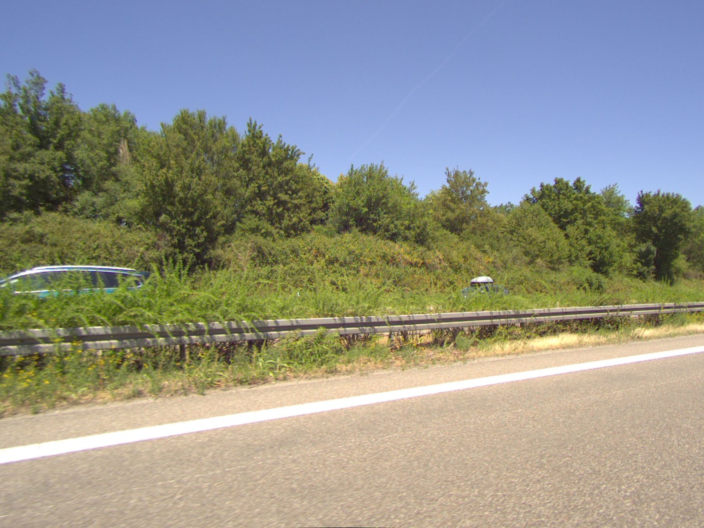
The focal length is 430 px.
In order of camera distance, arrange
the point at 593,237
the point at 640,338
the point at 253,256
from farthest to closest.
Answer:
1. the point at 593,237
2. the point at 253,256
3. the point at 640,338

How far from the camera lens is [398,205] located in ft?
138

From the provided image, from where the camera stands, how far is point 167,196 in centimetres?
2728

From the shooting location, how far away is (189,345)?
6.66 meters

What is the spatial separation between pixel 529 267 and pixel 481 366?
43.2 metres

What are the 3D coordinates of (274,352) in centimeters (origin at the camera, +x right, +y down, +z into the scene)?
(-121, 133, 675)

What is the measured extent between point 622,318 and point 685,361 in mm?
5632

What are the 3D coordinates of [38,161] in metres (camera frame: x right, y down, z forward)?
(-19.48, -6.14, 26.79)

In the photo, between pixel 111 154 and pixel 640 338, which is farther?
pixel 111 154

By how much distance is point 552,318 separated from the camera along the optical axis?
11.5m

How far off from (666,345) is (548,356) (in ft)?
11.4

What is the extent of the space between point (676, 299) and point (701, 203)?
234 feet

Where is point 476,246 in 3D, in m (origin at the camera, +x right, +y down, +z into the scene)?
(12.46, -1.69, 43.56)

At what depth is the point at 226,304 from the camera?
6743 mm

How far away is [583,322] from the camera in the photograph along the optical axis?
11.3 m

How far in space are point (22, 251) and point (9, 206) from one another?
3175 mm

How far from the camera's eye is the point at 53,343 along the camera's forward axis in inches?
217

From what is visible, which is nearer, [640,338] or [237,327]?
[237,327]

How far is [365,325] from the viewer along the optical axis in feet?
26.2

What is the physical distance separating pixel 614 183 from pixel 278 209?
52105 mm

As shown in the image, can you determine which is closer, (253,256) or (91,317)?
(91,317)

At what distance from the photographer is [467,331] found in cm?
959

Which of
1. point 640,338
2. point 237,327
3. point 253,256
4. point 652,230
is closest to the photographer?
point 237,327
